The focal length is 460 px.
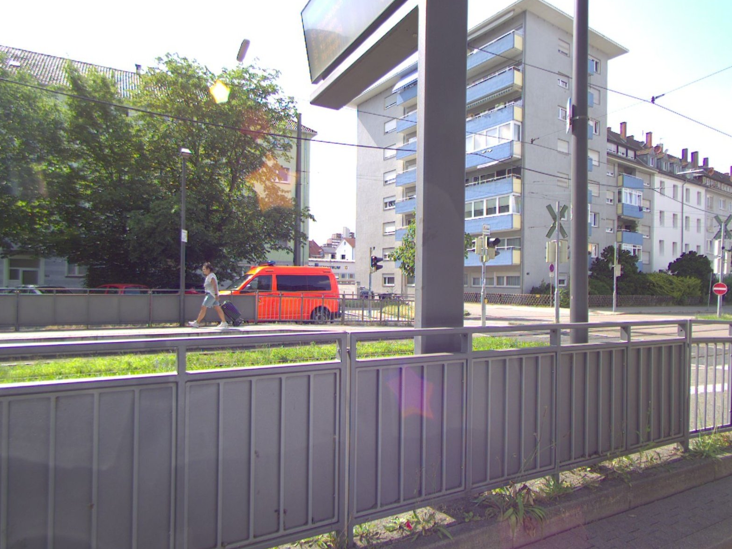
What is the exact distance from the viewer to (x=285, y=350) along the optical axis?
961cm

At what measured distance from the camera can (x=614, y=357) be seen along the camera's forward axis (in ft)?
30.4

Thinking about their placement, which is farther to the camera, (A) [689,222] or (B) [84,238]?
(A) [689,222]

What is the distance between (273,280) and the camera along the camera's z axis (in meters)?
17.0

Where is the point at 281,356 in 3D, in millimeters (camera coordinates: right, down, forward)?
(-1633, 1520, 8857)

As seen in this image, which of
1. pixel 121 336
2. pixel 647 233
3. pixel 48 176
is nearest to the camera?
pixel 121 336

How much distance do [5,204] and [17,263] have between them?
49.6 ft

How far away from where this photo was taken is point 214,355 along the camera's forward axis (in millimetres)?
8679

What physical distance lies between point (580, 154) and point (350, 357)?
643cm

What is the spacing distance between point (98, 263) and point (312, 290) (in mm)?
12878

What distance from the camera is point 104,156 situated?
21222mm

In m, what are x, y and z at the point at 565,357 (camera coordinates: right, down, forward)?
(3.99, 1.59, 9.28)

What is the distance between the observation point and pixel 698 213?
192 feet

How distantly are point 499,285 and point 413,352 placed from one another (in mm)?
30091

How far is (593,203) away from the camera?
140 ft

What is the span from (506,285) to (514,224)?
480 centimetres

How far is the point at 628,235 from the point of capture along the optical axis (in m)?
47.6

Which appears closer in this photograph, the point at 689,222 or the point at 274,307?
the point at 274,307

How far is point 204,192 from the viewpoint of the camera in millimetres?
21943

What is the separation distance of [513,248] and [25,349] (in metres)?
33.2

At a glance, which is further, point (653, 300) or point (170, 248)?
point (653, 300)

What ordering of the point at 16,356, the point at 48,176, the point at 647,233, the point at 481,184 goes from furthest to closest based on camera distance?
the point at 647,233 → the point at 481,184 → the point at 48,176 → the point at 16,356

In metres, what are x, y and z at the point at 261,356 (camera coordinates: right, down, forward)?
(-1.95, 1.46, 8.53)
